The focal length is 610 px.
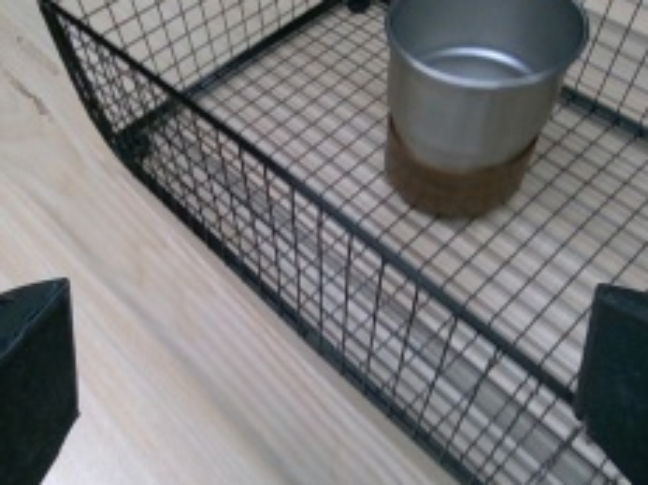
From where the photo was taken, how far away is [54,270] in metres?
0.299

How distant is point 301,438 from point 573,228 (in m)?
0.165

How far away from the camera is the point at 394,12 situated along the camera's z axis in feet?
0.873

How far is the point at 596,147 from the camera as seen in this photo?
0.334 meters

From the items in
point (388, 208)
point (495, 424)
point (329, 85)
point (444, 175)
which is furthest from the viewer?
point (329, 85)

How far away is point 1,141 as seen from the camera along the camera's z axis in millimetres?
355

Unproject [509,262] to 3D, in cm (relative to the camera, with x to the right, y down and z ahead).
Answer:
(8.5, 0.9, 29.4)

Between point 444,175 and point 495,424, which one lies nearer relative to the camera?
point 495,424

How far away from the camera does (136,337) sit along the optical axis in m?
0.276

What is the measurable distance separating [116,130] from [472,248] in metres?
0.208

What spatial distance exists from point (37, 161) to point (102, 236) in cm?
7.5

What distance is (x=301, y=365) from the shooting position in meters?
0.266

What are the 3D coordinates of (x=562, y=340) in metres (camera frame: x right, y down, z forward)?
(0.101, 0.042, 0.270)

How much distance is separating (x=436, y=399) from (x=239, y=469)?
86 millimetres

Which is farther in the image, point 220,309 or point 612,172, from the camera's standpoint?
point 612,172

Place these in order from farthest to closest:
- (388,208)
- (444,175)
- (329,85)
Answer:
1. (329,85)
2. (388,208)
3. (444,175)

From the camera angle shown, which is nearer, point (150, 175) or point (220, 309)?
point (220, 309)

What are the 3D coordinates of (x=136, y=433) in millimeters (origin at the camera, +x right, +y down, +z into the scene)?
(-80, 81, 250)

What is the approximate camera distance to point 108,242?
308 mm

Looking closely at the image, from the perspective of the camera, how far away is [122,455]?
244 millimetres

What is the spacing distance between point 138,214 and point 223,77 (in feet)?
0.355

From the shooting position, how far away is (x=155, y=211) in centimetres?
32.0

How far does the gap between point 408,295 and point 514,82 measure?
10.4cm
